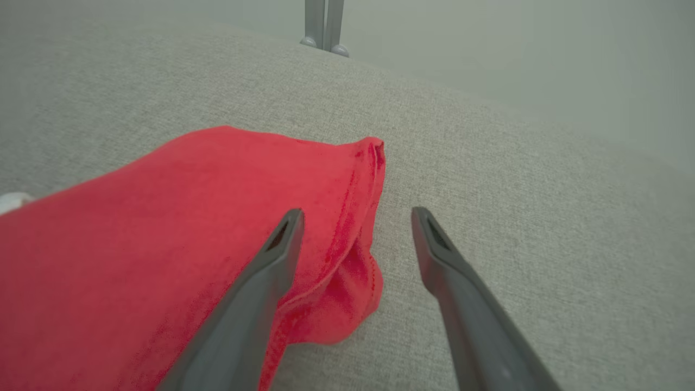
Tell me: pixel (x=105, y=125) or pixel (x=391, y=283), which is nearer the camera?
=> pixel (x=391, y=283)
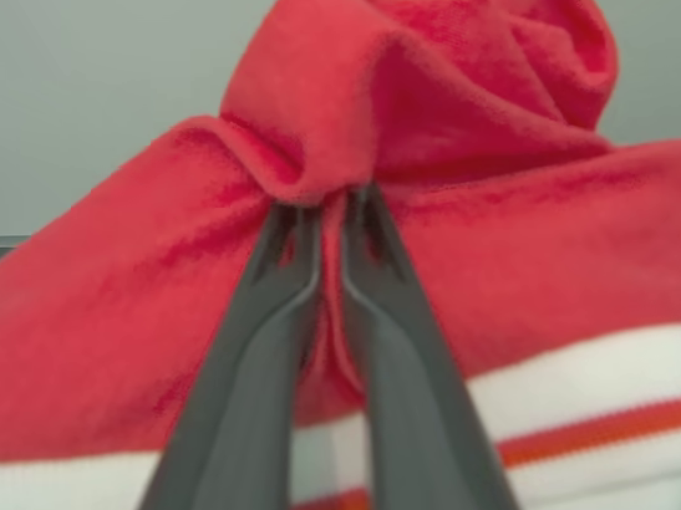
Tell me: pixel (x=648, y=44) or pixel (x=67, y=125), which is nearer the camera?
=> pixel (x=648, y=44)
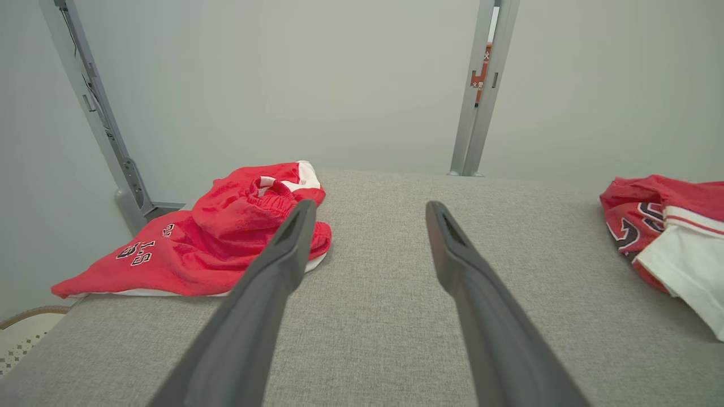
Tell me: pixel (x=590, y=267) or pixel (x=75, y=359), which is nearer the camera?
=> pixel (x=75, y=359)
